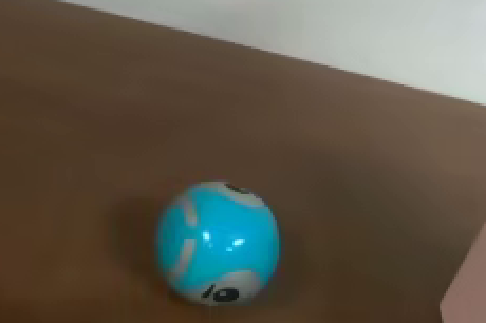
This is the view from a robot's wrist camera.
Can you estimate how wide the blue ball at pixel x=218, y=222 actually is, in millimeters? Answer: 55
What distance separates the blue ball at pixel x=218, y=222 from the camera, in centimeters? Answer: 31.3
